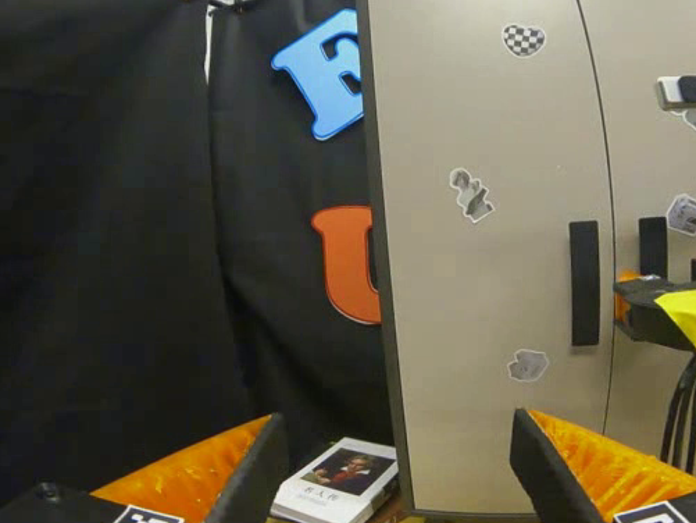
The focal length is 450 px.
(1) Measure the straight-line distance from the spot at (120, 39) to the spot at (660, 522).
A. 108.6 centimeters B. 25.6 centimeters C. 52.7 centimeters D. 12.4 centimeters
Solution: A
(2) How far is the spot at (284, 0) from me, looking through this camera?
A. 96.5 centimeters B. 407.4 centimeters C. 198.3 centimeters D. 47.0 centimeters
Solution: A
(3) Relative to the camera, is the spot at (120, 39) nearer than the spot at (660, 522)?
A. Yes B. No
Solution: B
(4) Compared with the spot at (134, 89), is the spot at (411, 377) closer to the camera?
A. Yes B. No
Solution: A
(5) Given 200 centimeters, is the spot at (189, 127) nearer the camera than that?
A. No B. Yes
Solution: B
